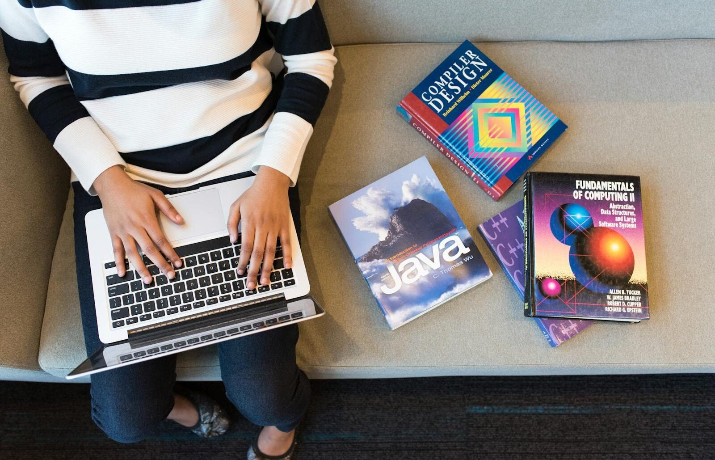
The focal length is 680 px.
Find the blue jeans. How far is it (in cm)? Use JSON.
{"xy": [156, 378], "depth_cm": 112.1}
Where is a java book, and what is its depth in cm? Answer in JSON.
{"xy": [409, 242], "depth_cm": 117.1}
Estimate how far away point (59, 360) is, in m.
1.148
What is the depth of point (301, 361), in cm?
116.9
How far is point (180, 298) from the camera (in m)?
1.038
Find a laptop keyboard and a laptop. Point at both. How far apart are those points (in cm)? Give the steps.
Laptop keyboard: pixel (187, 283), depth ≈ 104.6 cm
Laptop: pixel (191, 289), depth ≈ 104.4 cm
Difference across the image ≈ 1.1 cm
Depth difference = 104.6 − 104.4 = 0.2 cm
Straight-line distance = √(difference across the image² + depth difference²) = √(1.1² + 0.2²) = 1.1 cm
